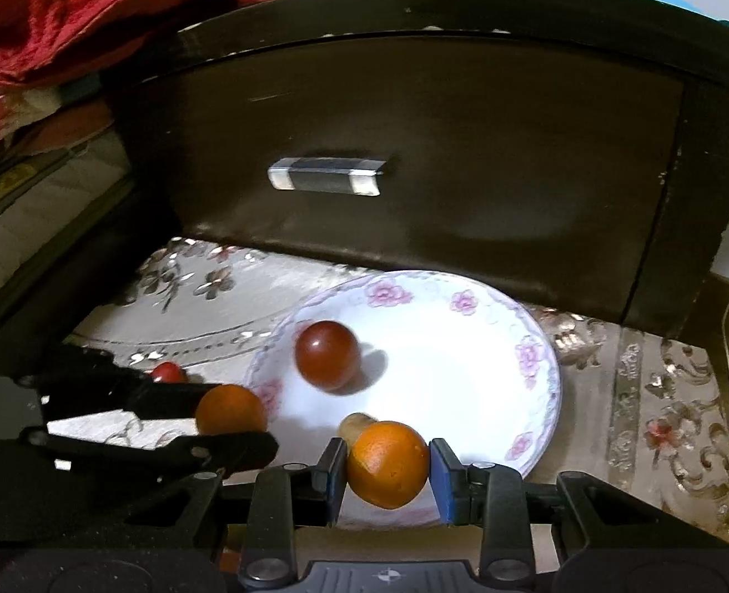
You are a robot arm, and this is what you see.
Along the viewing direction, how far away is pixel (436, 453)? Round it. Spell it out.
twelve centimetres
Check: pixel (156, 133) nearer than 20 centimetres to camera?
no
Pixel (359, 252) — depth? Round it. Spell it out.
thirty-four centimetres
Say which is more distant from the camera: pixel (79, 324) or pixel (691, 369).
pixel (79, 324)
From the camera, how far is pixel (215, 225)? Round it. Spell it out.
forty centimetres
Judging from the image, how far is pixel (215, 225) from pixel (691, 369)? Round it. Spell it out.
forty-four centimetres
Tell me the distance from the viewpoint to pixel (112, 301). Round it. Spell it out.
thirty-eight centimetres
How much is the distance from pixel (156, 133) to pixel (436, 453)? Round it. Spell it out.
thirty-nine centimetres
